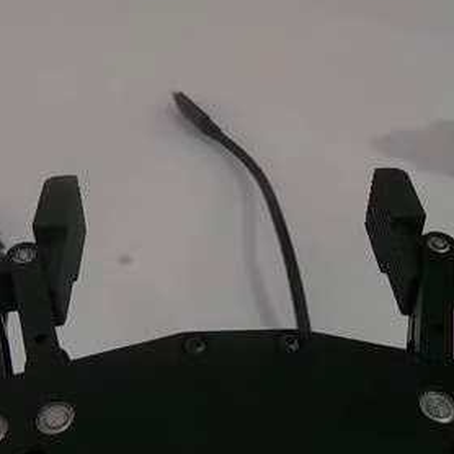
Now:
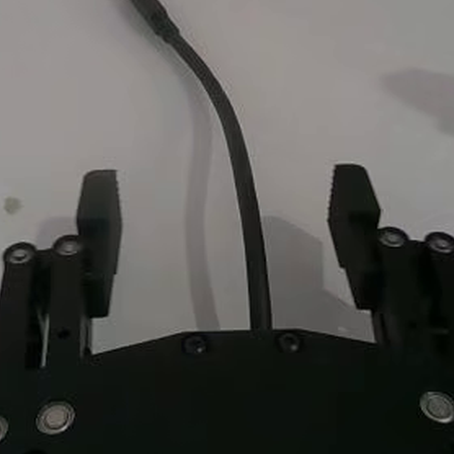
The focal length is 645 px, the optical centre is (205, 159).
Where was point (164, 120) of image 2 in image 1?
[221, 192]
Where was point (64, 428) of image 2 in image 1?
on the gripper
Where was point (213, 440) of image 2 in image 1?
on the gripper
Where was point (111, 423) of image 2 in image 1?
on the gripper
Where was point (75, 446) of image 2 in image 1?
on the gripper
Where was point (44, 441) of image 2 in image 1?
on the gripper
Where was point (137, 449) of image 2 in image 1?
on the gripper
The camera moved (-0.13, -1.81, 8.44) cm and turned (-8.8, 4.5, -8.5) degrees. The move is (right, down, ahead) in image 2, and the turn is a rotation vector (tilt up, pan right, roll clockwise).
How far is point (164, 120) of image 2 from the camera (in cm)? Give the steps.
In image 1: (221, 192)
Lens distortion: small
Corrected for the turn = (221, 192) rotated by (8.8, -4.5, 8.5) degrees = (173, 91)
Parallax in y = 91 - 120 = -29 px
Pixels from centre = 91 - 159 = -68 px
Depth = (focal length × move down - pixels from centre × move ahead) / parallax = (645 × (-1.81) - (-68) × 8.44) / (-29) = (-1167.45 - (-573.92)) / (-29) = -593.53 / (-29) = 20.5 cm
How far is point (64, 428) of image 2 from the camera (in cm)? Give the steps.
In image 1: it moves with the camera, so can't triangulate
Depth by eye ≈ 10.0 cm
